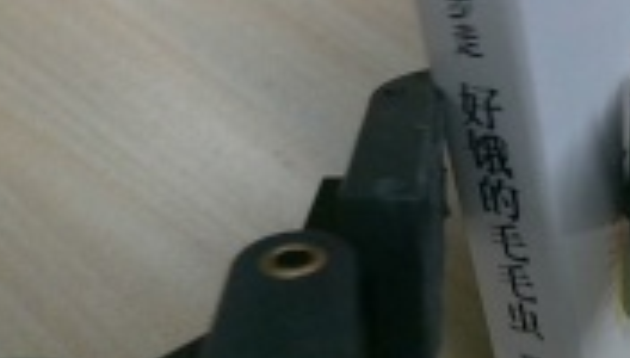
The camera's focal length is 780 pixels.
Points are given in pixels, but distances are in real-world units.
- distance the spot at (x=91, y=270) to the spot at (x=59, y=213): 1.3 cm
- the spot at (x=112, y=202) range from camera: 15.1 cm
- camera-to-spot at (x=91, y=270) distance: 14.2 cm
- the spot at (x=431, y=137) or the spot at (x=59, y=213) farther away: the spot at (x=59, y=213)
- camera depth of the spot at (x=177, y=263): 14.5 cm
- 3D distance between the spot at (x=234, y=159) and the spot at (x=431, y=137): 8.4 cm
- the spot at (x=621, y=34) depth: 8.9 cm
- depth reading for the spot at (x=234, y=159): 16.0 cm
